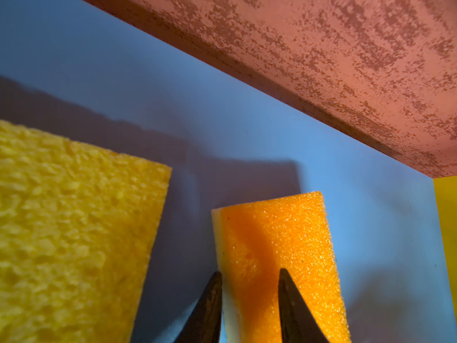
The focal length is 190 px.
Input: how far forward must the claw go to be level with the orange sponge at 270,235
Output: 1.3cm
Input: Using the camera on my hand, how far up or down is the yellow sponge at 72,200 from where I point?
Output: up: 4.9cm
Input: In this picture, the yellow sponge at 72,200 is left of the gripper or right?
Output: left
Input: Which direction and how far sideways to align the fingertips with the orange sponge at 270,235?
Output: right: 1.0cm
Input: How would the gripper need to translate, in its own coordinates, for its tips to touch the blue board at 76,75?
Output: left: 8.0cm; up: 8.4cm; forward: 3.4cm
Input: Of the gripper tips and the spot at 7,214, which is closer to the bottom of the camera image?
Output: the gripper tips
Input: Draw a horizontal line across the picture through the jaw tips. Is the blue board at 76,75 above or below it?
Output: above
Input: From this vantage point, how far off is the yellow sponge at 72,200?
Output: 6.7cm
